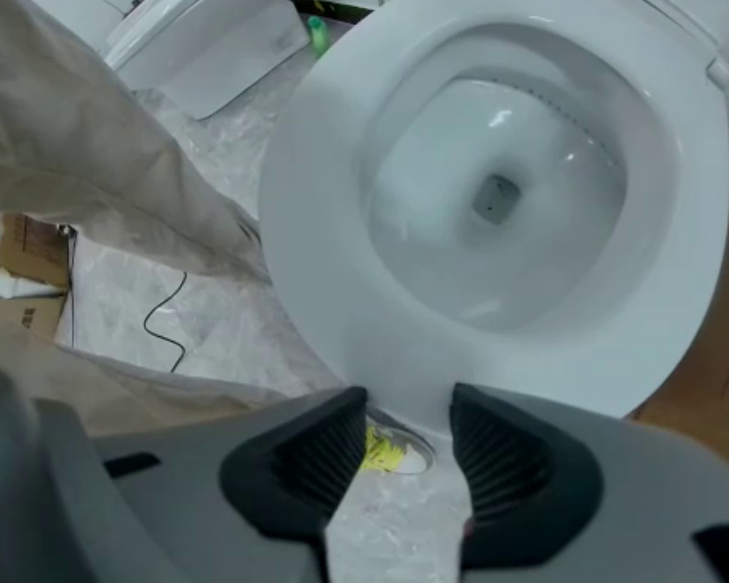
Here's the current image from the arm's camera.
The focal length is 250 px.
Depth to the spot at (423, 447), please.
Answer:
about 0.500 m
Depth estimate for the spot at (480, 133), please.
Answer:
about 0.304 m
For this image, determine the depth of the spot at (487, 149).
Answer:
about 0.334 m
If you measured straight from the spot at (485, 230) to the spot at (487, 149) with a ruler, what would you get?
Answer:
about 0.138 m
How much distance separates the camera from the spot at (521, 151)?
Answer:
about 0.308 m
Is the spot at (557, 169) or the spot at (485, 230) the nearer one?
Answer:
the spot at (557, 169)
